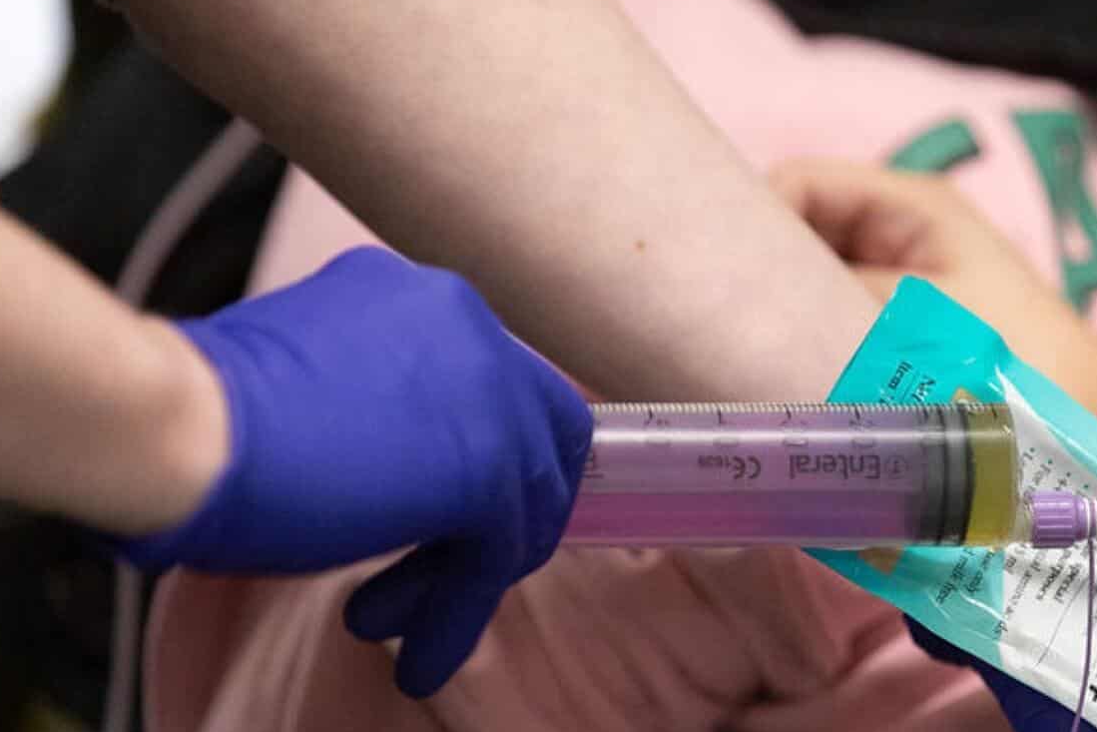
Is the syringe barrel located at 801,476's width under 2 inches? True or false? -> True.
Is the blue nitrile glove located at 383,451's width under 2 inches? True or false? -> False.
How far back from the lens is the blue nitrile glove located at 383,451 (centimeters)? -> 46 centimeters.
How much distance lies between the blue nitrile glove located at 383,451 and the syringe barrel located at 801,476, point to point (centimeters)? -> 10 centimeters.
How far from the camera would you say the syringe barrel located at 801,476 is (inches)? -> 20 inches.
